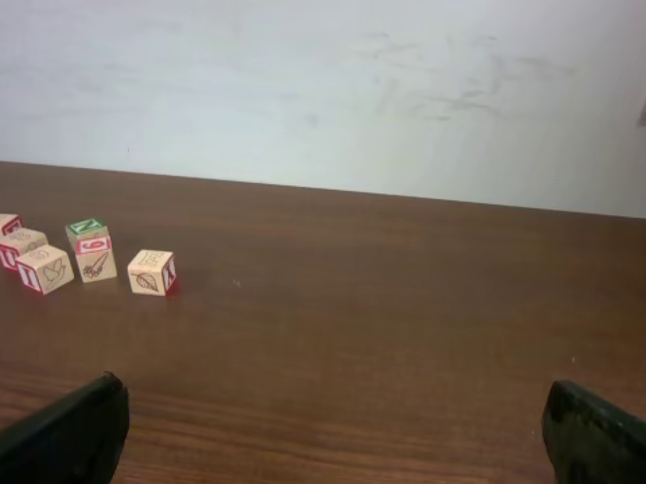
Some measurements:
Tell me how far into the scene the spot at (276, 75) sits, measured from the camera. (Unit: centimetres) Reply in plain English.
The range from the camera to the spot at (276, 75) is 57.0 cm.

From the camera, how far is the spot at (139, 133) (centimetres)? Reply in plain English.
From where the picture was taken, the spot at (139, 133) is about 62.7 cm away.

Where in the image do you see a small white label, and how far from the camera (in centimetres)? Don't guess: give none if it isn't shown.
none

